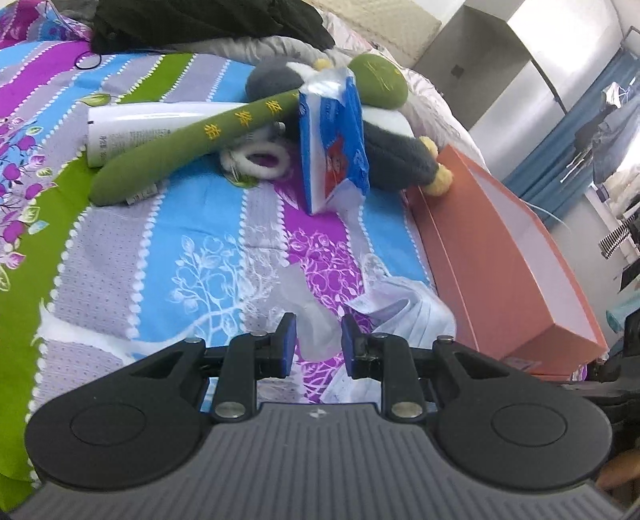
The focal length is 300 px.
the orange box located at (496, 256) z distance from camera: 0.288 m
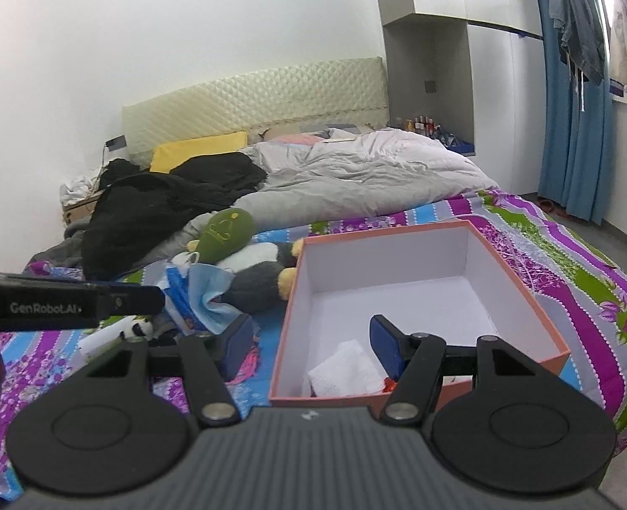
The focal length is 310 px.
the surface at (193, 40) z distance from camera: 1.623 m
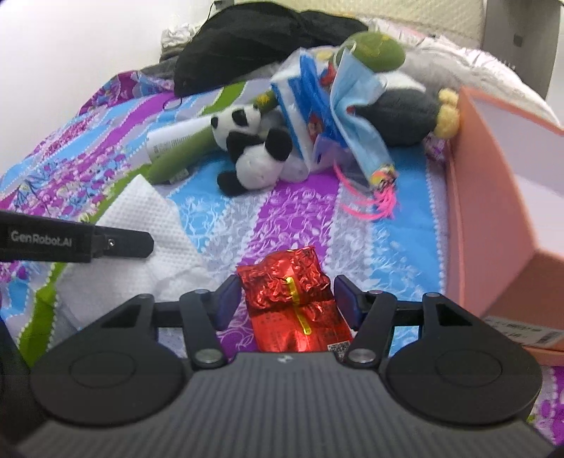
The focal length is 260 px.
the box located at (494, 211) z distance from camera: 0.143 m
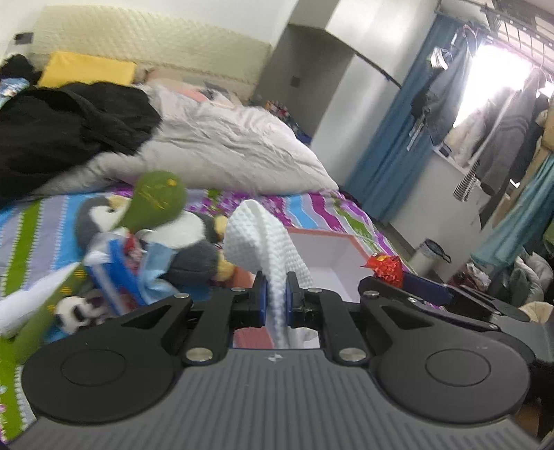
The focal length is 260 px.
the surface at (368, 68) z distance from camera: 1.759 m
